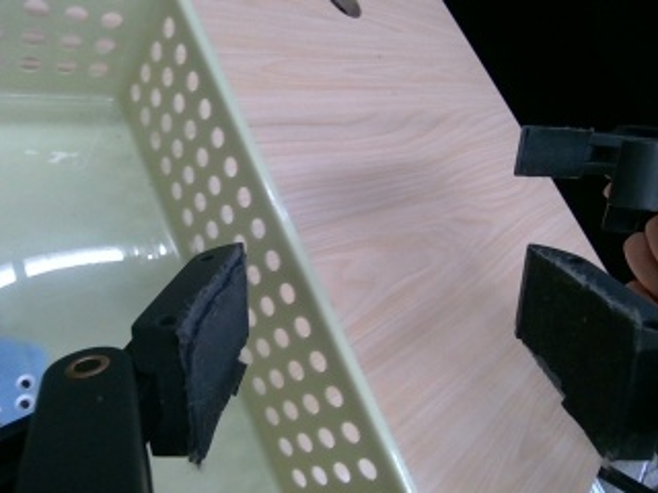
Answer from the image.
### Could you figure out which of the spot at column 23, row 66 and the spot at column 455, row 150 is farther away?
the spot at column 455, row 150

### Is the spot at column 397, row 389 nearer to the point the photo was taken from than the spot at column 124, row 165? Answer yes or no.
no

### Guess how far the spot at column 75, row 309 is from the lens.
approximately 7.8 in

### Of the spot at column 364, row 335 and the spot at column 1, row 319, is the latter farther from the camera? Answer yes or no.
no

